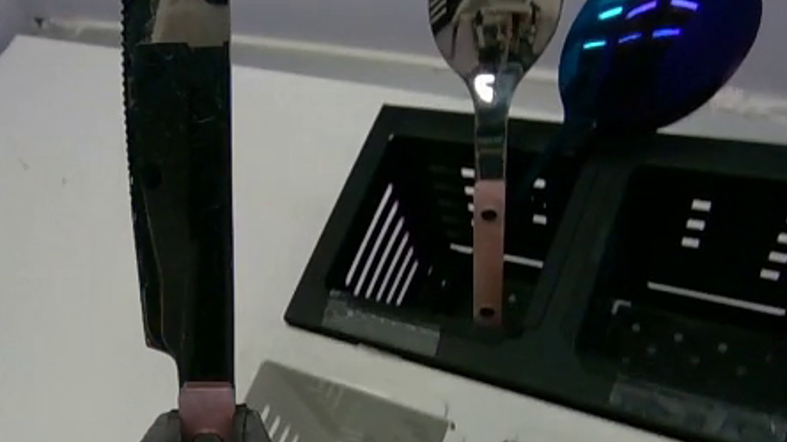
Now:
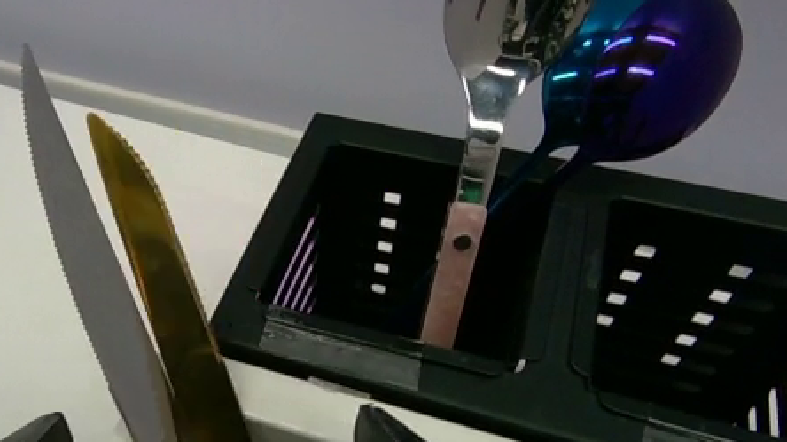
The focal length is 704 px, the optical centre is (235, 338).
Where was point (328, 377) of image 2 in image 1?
[372, 343]
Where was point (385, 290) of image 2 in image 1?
hidden
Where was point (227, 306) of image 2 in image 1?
[302, 291]
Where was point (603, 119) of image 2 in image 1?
[617, 99]
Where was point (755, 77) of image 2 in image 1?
out of view
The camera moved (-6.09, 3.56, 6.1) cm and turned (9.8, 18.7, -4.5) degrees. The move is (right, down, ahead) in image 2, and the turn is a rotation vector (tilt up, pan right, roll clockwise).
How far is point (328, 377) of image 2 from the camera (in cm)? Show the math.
In image 1: (372, 343)
Lens distortion: small
Corrected for the turn = (372, 343) rotated by (-9.8, -18.7, 4.5) degrees = (134, 467)
Parallax in x = 134 - 328 = -194 px
Pixels from centre = 134 - 235 = -101 px
Depth = (focal length * move right - pixels from centre * move ahead) / parallax = (704 * (-6.09) - (-101) * 6.1) / (-194) = (-4287.36 - (-616.1)) / (-194) = -3671.26 / (-194) = 18.9 cm
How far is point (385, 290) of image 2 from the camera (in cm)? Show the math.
In image 1: hidden, so can't triangulate
Depth by eye: about 29.0 cm
